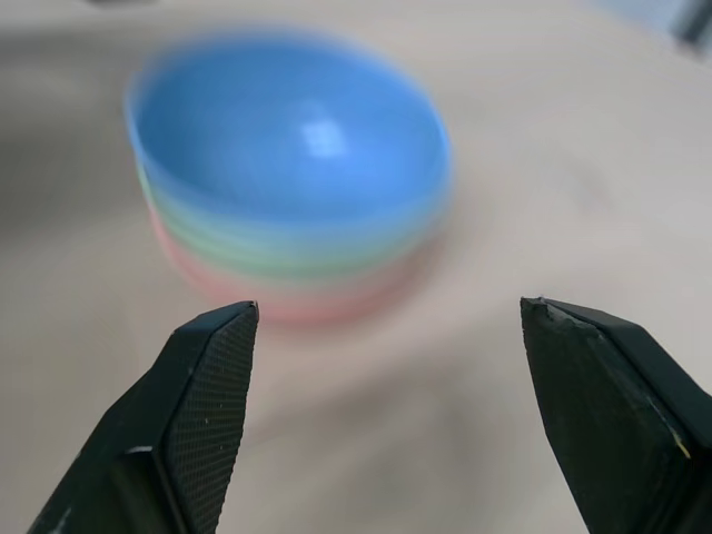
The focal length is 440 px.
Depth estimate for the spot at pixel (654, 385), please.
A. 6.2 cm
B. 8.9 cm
A

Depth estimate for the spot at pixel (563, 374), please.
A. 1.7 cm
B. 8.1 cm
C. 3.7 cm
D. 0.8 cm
B

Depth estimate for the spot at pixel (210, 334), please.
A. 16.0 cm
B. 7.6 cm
B

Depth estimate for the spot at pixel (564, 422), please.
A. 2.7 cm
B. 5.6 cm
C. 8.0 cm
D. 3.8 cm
C

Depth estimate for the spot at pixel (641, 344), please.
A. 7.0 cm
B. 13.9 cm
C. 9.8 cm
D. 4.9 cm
A

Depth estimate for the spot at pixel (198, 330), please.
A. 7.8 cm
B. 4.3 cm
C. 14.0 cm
A

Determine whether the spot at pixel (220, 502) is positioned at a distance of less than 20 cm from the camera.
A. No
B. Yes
B

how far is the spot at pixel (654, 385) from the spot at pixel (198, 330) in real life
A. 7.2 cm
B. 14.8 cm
A

